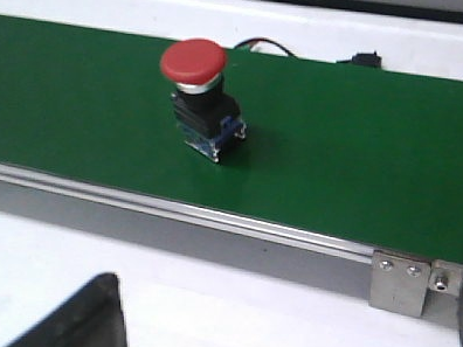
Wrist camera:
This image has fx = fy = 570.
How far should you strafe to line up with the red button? 2.2 in left
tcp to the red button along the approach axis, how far approximately 8.6 in
